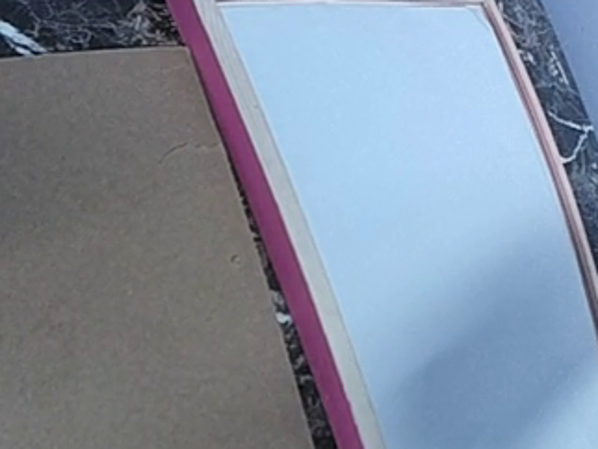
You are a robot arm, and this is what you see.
camera to the spot at column 357, row 201 distance pls
Answer:
~14.2 inches
I'm checking: the spot at column 470, row 271 further than 8 inches from the camera? Answer yes or no.
Answer:
yes
Need depth of the spot at column 374, row 169 from the camera.
Answer:
~14.8 inches
Which is nearer to the camera, would you say: the spot at column 281, row 75 or the spot at column 17, row 49?
Answer:
the spot at column 17, row 49
